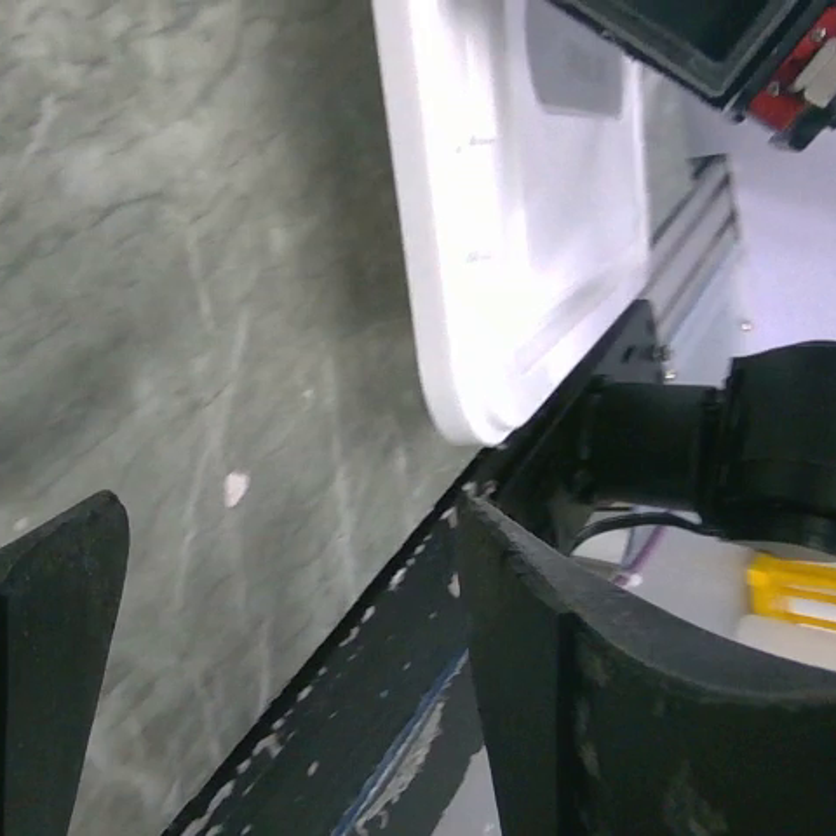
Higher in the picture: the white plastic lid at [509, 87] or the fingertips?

the white plastic lid at [509, 87]

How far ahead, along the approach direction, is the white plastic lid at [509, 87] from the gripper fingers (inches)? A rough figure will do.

6

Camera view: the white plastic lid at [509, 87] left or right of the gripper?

right

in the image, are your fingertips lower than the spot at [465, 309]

yes

